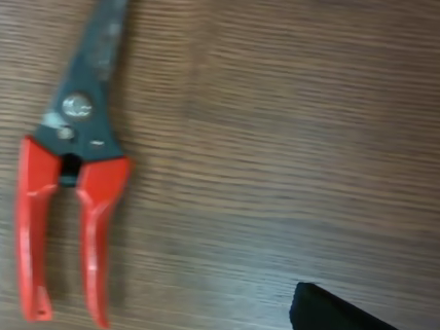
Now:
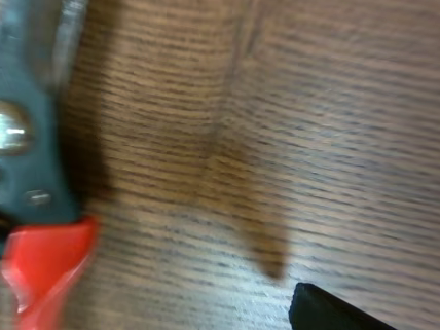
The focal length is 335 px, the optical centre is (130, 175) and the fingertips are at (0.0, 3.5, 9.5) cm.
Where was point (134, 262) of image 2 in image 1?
[149, 191]
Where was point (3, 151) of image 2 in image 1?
[79, 118]
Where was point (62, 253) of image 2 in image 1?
[110, 176]
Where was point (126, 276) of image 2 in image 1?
[144, 201]
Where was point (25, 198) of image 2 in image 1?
[89, 146]
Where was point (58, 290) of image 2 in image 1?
[106, 203]
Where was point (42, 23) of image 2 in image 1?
[98, 47]
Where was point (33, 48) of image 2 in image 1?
[93, 62]
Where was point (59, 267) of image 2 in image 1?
[106, 187]
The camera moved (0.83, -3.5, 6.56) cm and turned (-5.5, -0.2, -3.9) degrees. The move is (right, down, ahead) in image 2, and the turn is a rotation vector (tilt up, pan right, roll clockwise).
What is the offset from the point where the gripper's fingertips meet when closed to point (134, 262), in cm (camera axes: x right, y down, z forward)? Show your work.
In image 1: (149, 191)
Lens distortion: small
Corrected for the turn = (149, 191) rotated by (5.5, 0.2, 3.9) degrees = (150, 160)
Disparity in y = 160 - 262 = -102 px
Pixels from centre = 160 - 175 = -15 px
Depth = (focal length × move down - pixels from centre × move ahead) / disparity = (335 × (-3.5) - (-15) × 6.56) / (-102) = (-1172.5 - (-98.4)) / (-102) = -1074.1 / (-102) = 10.5 cm
Right of the camera = (x - centre x) × depth / focal length = (134 - 130) × 10.5 / 335 = 0.1 cm
Down from the camera = (y - centre y) × depth / focal length = (262 - 175) × 10.5 / 335 = 2.7 cm
Offset = (right, down, depth) - fingertips = (0.1, 2.7, 10.5) - (0.0, 3.5, 9.5) = (0.1, -0.8, 1.0) cm
If I closed now, would that point be between the fingertips? maybe
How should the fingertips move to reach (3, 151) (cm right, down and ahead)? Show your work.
In image 1: (79, 118)
Lens distortion: small
Corrected for the turn = (79, 118) rotated by (5.5, 0.2, 3.9) degrees = (84, 81)
Disparity in x = 84 - 3 = 81 px
Pixels from centre = 84 - 130 = -46 px
Depth = (focal length × move right - pixels from centre × move ahead) / disparity = (335 × 0.83 - (-46) × 6.56) / 81 = (278.05 - (-301.76)) / 81 = 579.81 / 81 = 7.2 cm
Right of the camera = (x - centre x) × depth / focal length = (3 - 130) × 7.2 / 335 = -2.7 cm
Down from the camera = (y - centre y) × depth / focal length = (151 - 175) × 7.2 / 335 = -0.5 cm
Offset = (right, down, depth) - fingertips = (-2.7, -0.5, 7.2) - (0.0, 3.5, 9.5) = (-2.7, -4.0, -2.3) cm
If I closed now, would that point be between the fingertips? no
